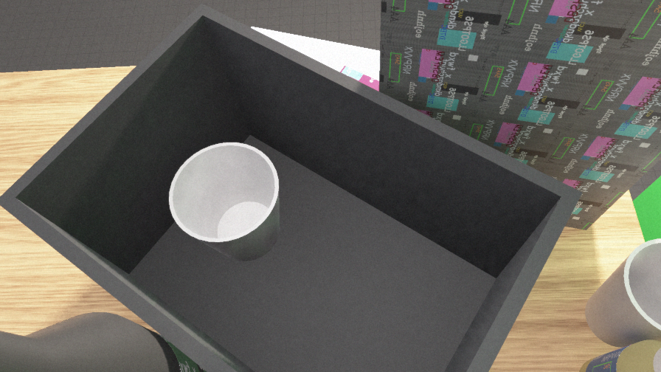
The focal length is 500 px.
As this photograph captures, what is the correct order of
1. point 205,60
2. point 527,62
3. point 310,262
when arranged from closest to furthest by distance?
point 527,62
point 205,60
point 310,262

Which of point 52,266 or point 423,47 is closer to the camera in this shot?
point 423,47

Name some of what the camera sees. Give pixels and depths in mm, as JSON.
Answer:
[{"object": "cup", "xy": [229, 200], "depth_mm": 474}]

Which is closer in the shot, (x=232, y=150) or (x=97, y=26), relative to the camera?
(x=232, y=150)

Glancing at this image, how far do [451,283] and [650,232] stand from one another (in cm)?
66.0

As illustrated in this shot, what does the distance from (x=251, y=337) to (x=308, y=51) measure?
1.067 ft

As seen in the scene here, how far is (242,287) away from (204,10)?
0.24 m

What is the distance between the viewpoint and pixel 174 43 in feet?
1.20

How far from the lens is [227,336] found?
1.413 feet

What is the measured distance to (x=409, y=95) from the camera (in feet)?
1.11

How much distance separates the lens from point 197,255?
46.6cm

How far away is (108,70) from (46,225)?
0.34 meters

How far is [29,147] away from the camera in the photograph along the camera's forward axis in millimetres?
543

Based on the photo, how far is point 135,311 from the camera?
27.5 cm

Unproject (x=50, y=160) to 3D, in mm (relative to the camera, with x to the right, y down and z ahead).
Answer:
(-184, -17, 325)

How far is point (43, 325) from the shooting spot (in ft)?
1.48

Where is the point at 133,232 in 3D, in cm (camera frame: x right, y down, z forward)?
(-17.3, 4.1, 43.7)

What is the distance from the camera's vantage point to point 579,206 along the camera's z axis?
418mm
